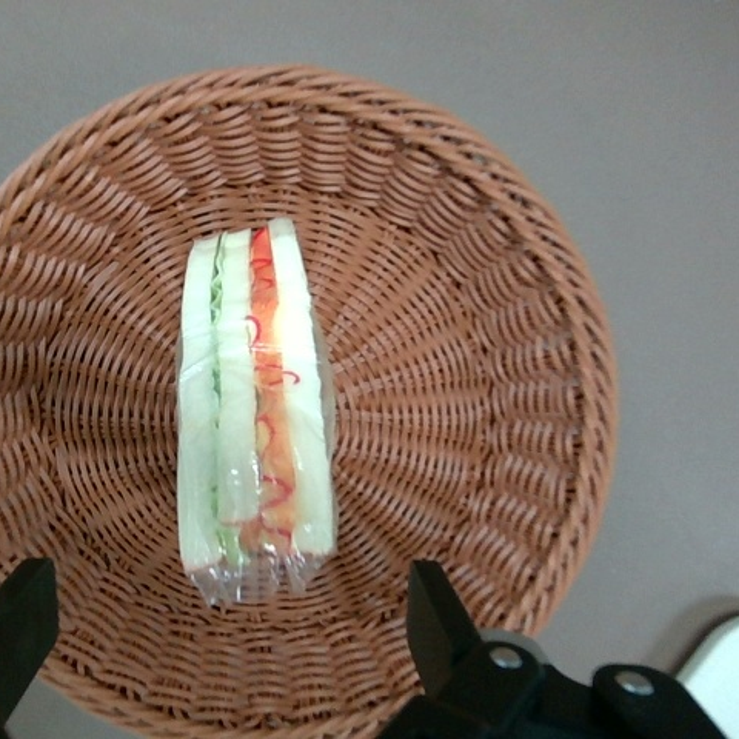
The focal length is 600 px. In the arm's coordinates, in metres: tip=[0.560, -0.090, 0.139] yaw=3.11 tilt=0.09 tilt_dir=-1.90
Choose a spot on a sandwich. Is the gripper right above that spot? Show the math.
Sandwich: at (254, 410)
Going straight down, the gripper lands at: (239, 548)
Offset right in the picture ≈ 0.006 m
Offset up in the picture ≈ 0.039 m
Picture right, in the arm's axes = (cos(yaw), sin(yaw)) = (cos(3.11), sin(3.11)) = (-1.000, 0.032)
Picture up, in the arm's axes = (-sin(yaw), cos(yaw)) = (-0.032, -1.000)
Move = offset right × picture right + offset up × picture up = 0.006 × (-1.000, 0.032) + 0.039 × (-0.032, -1.000) = (-0.007, -0.039) m
New position = tip + move = (0.560, -0.090) + (-0.007, -0.039) = (0.553, -0.129) m
Distance to move = √((-0.007)² + (-0.039)²) = 0.040 m
Lined up (within 0.02 m)? 0.040 ≥ 0.02, so no
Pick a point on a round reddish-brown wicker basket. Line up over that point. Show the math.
Round reddish-brown wicker basket: at (478, 307)
Going straight down, the gripper lands at: (239, 548)
Offset right in the picture ≈ 0.111 m
Offset up in the picture ≈ 0.075 m
Picture right, in the arm's axes = (cos(yaw), sin(yaw)) = (cos(3.11), sin(3.11)) = (-1.000, 0.032)
Picture up, in the arm's axes = (-sin(yaw), cos(yaw)) = (-0.032, -1.000)
Move = offset right × picture right + offset up × picture up = 0.111 × (-1.000, 0.032) + 0.075 × (-0.032, -1.000) = (-0.113, -0.071) m
New position = tip + move = (0.560, -0.090) + (-0.113, -0.071) = (0.447, -0.161) m
Distance to move = √((-0.113)² + (-0.071)²) = 0.133 m
Lined up before the move (within 0.02 m)? 0.133 ≥ 0.02, so no
